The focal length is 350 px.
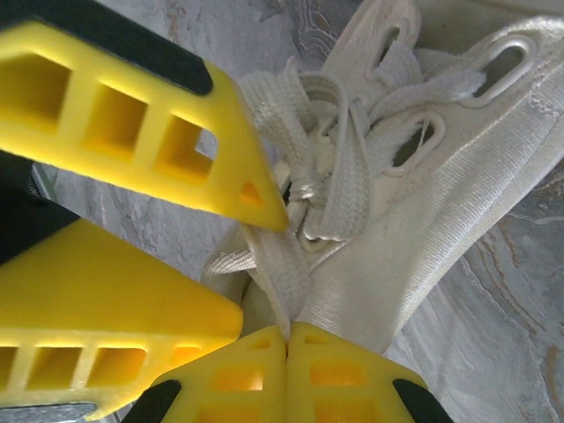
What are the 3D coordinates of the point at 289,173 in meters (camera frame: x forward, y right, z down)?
(0.107, 0.002, -0.012)

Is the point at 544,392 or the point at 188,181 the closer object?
the point at 188,181

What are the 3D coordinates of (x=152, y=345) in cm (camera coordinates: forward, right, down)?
(7.8, -3.0, 3.0)

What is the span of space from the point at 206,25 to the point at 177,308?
0.212 meters

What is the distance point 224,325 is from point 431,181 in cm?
7.5

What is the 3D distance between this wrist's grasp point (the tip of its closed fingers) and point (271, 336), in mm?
12

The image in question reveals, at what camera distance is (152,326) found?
0.258ft

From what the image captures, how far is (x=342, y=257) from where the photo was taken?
10.4 cm

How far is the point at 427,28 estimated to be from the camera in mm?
115

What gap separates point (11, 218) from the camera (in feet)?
0.307

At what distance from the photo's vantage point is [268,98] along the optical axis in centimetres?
10.2

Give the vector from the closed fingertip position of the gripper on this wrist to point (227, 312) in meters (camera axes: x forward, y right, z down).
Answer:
(0.002, -0.016, -0.007)

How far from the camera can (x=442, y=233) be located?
10.9 centimetres

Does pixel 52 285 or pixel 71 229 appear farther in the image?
pixel 71 229

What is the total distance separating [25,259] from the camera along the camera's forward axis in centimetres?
8.1

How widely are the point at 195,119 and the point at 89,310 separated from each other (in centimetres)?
4.9

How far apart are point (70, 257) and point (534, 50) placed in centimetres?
13.9

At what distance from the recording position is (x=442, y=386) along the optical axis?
0.156m

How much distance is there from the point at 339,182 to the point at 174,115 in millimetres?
49

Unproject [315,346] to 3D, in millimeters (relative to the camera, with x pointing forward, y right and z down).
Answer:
(77, 7, 30)

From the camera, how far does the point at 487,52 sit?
0.100 metres

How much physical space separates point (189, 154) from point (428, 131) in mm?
74

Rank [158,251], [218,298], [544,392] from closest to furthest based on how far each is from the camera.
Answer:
1. [218,298]
2. [544,392]
3. [158,251]

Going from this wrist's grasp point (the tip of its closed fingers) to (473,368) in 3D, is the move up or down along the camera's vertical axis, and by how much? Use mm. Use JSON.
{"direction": "down", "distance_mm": 33}

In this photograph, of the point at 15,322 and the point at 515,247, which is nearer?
the point at 15,322

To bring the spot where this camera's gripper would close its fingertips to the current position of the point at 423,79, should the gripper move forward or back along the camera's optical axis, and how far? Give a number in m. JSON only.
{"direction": "forward", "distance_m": 0.019}

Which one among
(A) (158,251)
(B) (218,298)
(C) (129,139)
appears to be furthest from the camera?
(A) (158,251)
